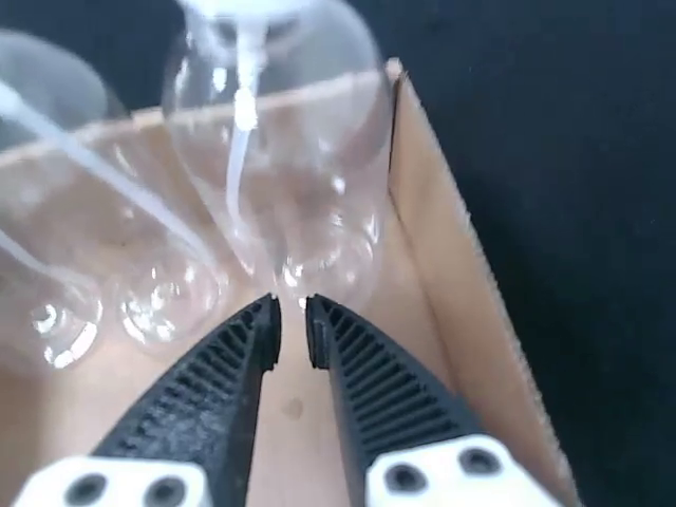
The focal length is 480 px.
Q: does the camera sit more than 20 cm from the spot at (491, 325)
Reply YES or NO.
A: NO
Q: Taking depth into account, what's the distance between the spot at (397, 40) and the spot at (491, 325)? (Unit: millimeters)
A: It comes to 144 mm.
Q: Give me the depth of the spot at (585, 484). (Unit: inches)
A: 5.3 in from the camera.
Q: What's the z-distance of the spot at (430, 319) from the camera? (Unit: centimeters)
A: Depth: 15.9 cm.
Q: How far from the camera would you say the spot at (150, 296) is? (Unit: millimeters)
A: Around 170 mm.
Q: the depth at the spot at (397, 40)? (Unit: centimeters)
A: The depth is 20.9 cm.
